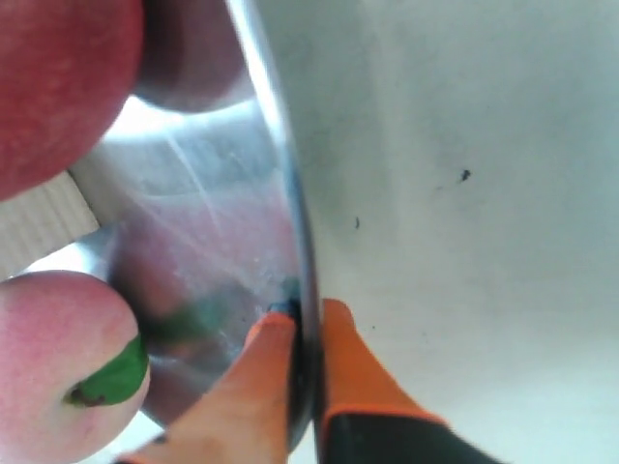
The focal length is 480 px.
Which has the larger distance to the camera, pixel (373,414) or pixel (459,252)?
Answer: pixel (459,252)
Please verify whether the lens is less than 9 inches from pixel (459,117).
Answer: Yes.
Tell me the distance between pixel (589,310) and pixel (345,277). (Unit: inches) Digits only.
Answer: 2.9
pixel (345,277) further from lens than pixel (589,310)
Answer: Yes.
